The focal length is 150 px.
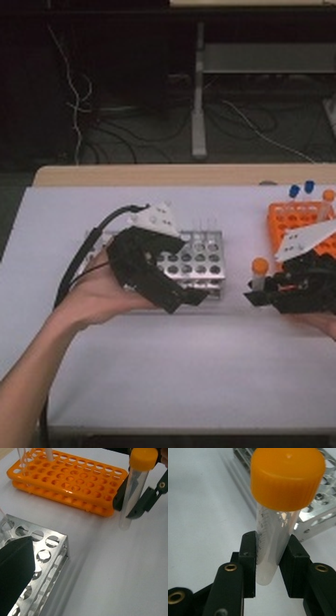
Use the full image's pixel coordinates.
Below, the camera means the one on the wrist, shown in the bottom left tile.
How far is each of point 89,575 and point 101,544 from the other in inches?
2.53

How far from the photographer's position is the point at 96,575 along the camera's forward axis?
0.858ft

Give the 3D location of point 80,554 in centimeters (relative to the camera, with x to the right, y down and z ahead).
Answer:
(-0.7, 4.2, 28.0)

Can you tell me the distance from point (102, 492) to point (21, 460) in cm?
17.1

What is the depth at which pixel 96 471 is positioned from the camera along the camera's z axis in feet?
1.122

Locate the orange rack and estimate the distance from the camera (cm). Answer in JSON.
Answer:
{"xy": [71, 482], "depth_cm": 31.5}

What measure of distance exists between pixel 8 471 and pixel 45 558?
23.4 cm

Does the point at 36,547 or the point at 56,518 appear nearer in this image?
the point at 36,547

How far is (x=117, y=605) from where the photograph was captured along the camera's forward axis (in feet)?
0.777

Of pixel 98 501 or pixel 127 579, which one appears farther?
pixel 98 501

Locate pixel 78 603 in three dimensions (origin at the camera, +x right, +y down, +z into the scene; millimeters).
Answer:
(-9, 112, 236)

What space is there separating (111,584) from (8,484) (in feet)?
1.074

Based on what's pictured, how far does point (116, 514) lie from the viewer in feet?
1.100

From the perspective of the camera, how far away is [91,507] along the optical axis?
0.315m

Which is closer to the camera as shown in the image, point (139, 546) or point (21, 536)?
point (21, 536)

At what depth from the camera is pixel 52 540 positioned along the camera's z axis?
0.212 m

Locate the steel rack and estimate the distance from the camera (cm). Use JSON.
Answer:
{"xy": [48, 549], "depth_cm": 20.2}

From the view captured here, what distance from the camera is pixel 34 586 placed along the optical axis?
0.177 metres

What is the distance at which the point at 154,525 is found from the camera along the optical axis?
32.3 centimetres
